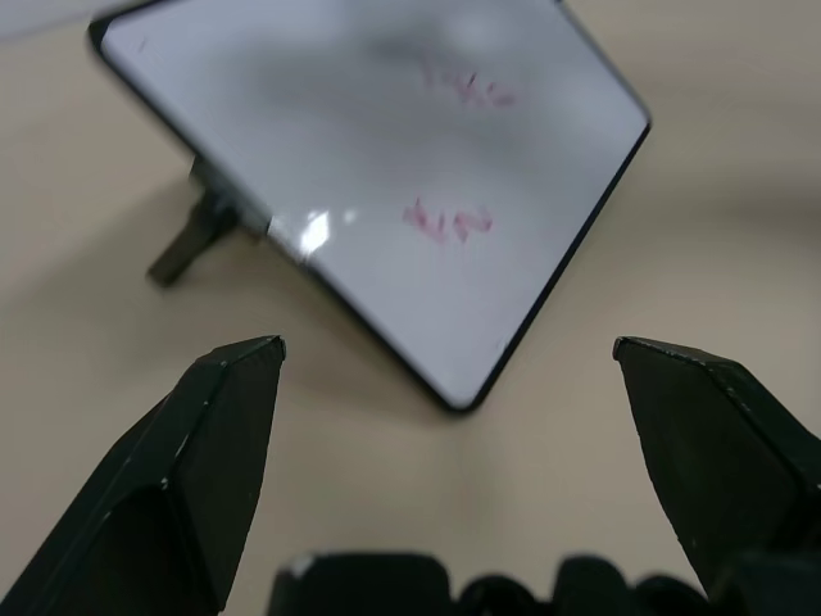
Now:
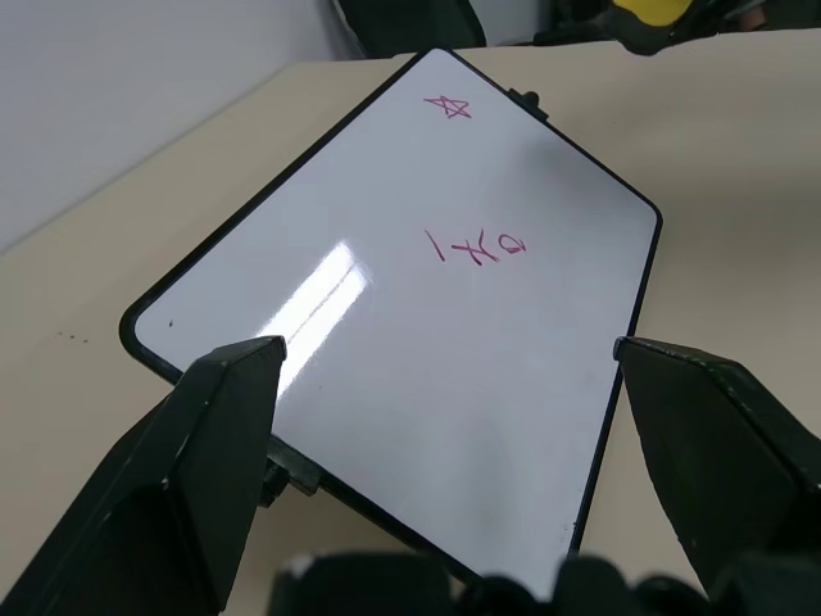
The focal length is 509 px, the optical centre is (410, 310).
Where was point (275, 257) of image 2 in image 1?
[262, 25]
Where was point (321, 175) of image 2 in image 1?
out of view
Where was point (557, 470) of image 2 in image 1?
[500, 297]
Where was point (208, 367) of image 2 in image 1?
on the gripper
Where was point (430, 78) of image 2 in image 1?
out of view
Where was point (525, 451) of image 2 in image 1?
[473, 272]
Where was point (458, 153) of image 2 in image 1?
[467, 0]
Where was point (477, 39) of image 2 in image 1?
out of view
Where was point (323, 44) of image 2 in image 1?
out of view
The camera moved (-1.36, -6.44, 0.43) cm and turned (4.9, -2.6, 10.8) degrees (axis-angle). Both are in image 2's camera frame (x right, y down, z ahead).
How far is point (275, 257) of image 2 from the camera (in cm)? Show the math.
Match in image 1: (262, 25)
Lens distortion: small
With the camera's turn undone = (262, 25) rotated by (-4.9, 2.6, -10.8) degrees = (248, 111)
Disparity in y = 111 − 257 = -146 px
Pixels from centre = 111 − 310 = -199 px
Depth = (focal length × move down − pixels from centre × move ahead) ÷ disparity = (509 × (-6.44) − (-199) × 0.43) ÷ (-146) = (-3277.96 − (-85.57)) ÷ (-146) = -3192.39 ÷ (-146) = 21.9 cm
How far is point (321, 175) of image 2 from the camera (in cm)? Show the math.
Match in image 1: out of view, so can't triangulate
Depth by eye ≈ 24.6 cm
